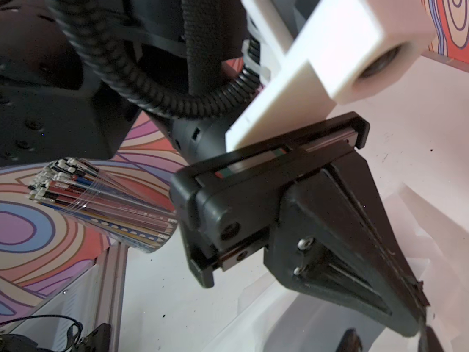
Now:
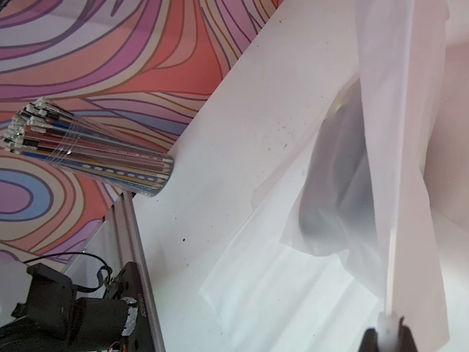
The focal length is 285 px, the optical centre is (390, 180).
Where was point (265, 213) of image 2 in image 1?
[249, 317]
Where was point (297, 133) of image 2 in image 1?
hidden
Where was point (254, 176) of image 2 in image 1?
[248, 269]
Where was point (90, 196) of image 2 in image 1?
[89, 237]
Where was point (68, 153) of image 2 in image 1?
[82, 207]
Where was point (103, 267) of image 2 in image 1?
[76, 324]
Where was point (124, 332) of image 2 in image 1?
out of view
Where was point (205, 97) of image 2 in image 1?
hidden
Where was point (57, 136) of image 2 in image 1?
[77, 192]
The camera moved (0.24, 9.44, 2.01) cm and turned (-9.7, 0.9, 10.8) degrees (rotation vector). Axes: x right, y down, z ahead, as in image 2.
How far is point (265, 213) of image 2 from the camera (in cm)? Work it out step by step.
Match in image 1: (249, 317)
Lens distortion: small, but non-square pixels can throw off triangulation
Depth by eye ≈ 37.9 cm
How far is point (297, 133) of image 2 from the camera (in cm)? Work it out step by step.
Match in image 1: hidden, so can't triangulate
Depth by eye ≈ 41.3 cm
